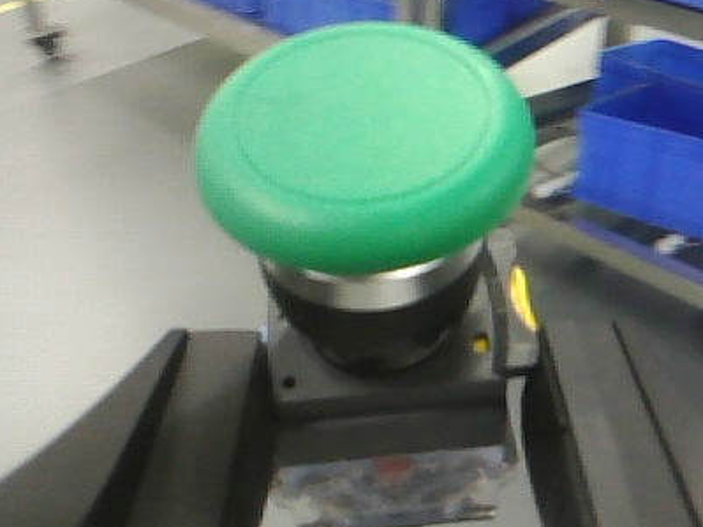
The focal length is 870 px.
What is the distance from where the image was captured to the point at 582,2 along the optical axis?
46.44 inches

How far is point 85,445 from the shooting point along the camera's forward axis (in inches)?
3.57

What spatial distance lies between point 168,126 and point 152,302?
703 mm

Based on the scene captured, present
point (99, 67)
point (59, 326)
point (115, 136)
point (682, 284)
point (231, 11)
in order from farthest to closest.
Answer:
point (99, 67), point (115, 136), point (231, 11), point (59, 326), point (682, 284)

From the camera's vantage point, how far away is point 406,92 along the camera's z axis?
9.8 cm

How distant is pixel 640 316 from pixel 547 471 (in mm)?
1613

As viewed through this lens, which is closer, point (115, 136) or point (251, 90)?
point (251, 90)

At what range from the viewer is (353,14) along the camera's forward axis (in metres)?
1.567

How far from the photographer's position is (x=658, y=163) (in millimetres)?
1378

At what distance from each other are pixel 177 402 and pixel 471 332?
3.8 cm

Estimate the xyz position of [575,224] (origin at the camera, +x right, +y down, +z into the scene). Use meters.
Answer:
(0.370, -0.063, 1.422)

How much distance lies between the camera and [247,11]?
5.890 feet

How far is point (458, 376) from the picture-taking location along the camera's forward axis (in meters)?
0.115

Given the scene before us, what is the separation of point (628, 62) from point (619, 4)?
0.654m

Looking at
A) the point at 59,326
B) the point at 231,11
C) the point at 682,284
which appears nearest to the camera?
the point at 682,284

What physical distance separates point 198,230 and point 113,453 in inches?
71.58

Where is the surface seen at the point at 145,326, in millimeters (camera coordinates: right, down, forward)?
(-377, 114, 1644)

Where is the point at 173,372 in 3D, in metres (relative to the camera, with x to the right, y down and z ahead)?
(-0.021, 0.013, 0.108)

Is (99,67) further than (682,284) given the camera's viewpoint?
Yes

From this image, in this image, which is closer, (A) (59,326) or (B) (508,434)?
(B) (508,434)

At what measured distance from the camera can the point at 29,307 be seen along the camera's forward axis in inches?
66.98

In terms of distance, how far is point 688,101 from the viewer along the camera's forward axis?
5.395 ft

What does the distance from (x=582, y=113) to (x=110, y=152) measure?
3.982 ft
